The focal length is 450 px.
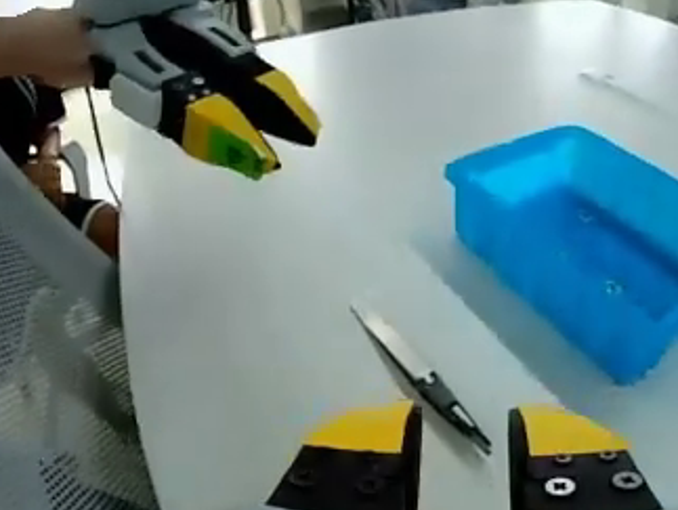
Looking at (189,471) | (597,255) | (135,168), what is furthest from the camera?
(135,168)

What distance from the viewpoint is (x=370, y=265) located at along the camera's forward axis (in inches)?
11.20

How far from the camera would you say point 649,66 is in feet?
1.70

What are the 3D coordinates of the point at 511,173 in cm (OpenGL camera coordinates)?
(11.6, 5.6, -28.2)

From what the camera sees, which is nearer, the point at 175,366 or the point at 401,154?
the point at 175,366

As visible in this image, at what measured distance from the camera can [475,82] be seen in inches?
19.65

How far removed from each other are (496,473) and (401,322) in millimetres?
101

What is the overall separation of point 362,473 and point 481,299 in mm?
185

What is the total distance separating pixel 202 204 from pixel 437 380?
25.8 centimetres

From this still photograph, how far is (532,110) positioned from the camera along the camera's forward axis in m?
0.42

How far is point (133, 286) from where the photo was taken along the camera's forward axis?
30.4 cm

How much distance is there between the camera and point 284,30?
9.431 feet

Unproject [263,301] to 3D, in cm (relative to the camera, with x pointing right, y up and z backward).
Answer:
(-4.8, -2.9, -27.5)

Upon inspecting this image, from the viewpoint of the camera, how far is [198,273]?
0.30 meters

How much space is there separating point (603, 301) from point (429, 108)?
335mm

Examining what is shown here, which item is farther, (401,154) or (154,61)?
(401,154)

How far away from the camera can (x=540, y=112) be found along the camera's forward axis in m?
0.42

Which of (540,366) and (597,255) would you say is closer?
(540,366)

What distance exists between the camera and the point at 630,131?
1.205 feet

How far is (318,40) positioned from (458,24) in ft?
0.90

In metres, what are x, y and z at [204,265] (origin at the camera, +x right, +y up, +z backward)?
(-0.097, -0.009, -0.310)

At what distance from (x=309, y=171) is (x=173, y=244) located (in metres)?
0.13

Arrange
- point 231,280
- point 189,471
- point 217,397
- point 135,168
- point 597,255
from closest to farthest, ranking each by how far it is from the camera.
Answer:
point 189,471 → point 217,397 → point 597,255 → point 231,280 → point 135,168
